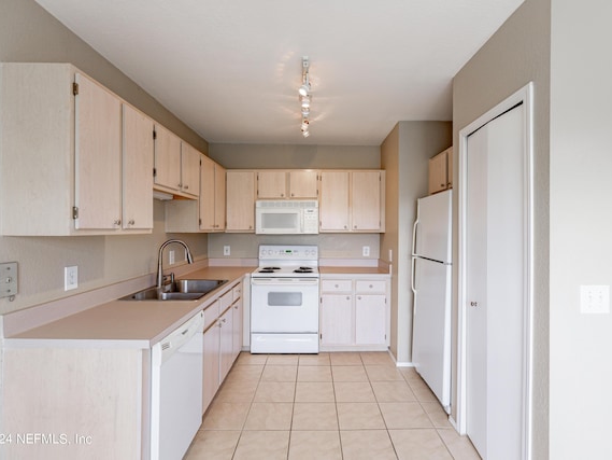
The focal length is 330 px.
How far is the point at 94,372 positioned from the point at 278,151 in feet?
11.0

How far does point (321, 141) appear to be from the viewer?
418 centimetres

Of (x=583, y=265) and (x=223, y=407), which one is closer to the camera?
(x=583, y=265)

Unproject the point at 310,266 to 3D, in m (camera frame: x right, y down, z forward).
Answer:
(0.06, 0.48, 4.29)

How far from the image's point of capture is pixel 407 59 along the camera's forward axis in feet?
7.09

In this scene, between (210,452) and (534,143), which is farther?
(210,452)

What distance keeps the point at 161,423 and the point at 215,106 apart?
2.51m

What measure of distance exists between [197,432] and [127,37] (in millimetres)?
2563

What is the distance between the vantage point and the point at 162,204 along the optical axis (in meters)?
3.21

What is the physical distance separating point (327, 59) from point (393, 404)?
2.65 metres

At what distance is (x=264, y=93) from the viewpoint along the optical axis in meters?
2.70

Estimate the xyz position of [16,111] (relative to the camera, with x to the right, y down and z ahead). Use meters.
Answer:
(-1.28, -0.52, 1.49)

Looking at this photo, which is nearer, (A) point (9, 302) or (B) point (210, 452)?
(A) point (9, 302)

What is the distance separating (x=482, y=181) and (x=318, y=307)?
90.9 inches

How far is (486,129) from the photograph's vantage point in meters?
1.91

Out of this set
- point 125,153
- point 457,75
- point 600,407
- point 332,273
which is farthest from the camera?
point 332,273

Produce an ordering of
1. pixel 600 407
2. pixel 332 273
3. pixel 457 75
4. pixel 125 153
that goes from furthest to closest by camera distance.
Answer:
pixel 332 273 > pixel 457 75 > pixel 125 153 > pixel 600 407

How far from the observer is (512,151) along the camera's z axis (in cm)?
165

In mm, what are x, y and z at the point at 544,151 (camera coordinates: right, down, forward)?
(1048, -344, 1397)

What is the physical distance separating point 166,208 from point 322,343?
2.22 meters

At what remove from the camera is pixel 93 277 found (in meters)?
2.11

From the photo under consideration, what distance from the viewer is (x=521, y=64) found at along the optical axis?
157cm

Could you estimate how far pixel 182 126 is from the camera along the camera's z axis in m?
3.51
